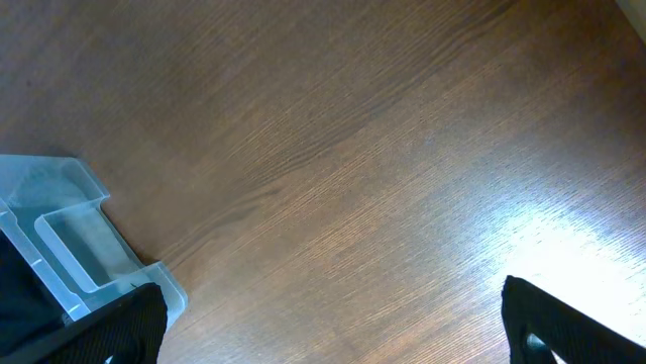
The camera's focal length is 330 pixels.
Q: How far into the scene is point (338,159), counting from the camera?
A: Somewhere near 0.36 m.
Q: camera to point (392,203) distance pls
A: It's about 0.36 m away.
Q: Give me the depth of point (489,41).
A: About 0.33 m from the camera.
